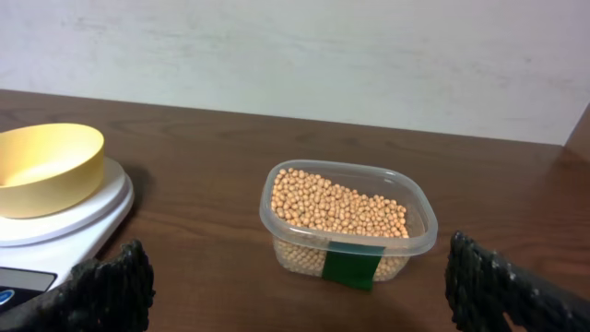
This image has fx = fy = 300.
1. Seen from the camera, to align the gripper with the green tape strip, should I move the gripper right or left?
A: right B: left
A
2. Pushed sideways the short way to the frame's border, which border does the white scale at (x=48, y=243) hit, right or left?
A: right B: left
B
